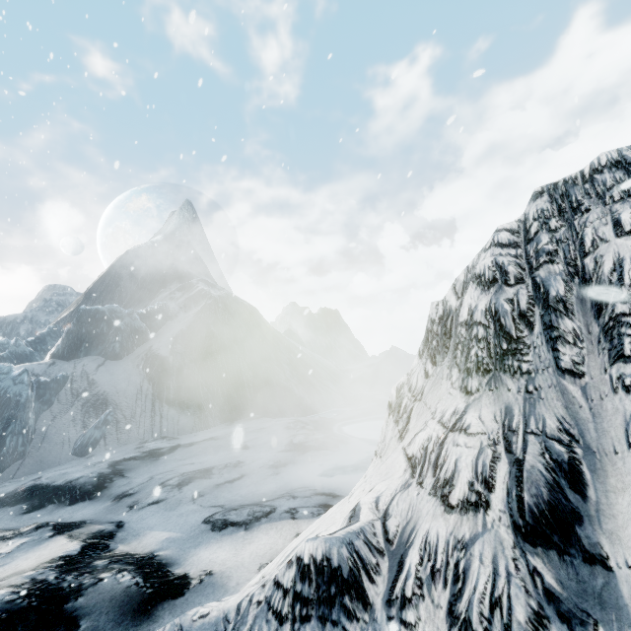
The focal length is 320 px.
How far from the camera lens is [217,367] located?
22.1 m

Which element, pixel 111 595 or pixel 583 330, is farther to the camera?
pixel 111 595

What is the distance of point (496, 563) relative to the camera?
1875 mm

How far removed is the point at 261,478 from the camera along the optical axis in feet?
29.5

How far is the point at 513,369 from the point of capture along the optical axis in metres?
2.85

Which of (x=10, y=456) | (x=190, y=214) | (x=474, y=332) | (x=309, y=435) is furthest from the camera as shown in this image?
(x=190, y=214)

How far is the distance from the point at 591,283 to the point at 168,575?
649cm

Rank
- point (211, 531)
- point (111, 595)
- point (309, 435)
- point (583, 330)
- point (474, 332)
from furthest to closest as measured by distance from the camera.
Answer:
point (309, 435)
point (211, 531)
point (111, 595)
point (474, 332)
point (583, 330)

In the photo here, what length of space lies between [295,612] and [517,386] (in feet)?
7.95

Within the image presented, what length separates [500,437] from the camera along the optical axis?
8.01 ft

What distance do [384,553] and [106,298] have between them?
1749 inches

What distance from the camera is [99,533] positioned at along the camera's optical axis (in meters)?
6.28

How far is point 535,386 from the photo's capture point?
2.64m

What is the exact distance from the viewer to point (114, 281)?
4003 centimetres

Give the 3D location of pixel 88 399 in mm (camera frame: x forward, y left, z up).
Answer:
(18453, 13292, -4930)

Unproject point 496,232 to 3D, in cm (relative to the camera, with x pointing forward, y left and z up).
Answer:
(397, -228, 105)

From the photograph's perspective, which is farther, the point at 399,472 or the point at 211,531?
the point at 211,531

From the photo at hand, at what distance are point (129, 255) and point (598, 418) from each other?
50.4 m

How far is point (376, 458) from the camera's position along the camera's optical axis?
4078mm

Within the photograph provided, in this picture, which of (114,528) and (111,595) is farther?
(114,528)

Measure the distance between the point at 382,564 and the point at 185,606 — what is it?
10.5 feet

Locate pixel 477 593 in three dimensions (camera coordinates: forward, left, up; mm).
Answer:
(1783, -917, -1569)

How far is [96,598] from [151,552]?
5.33 ft
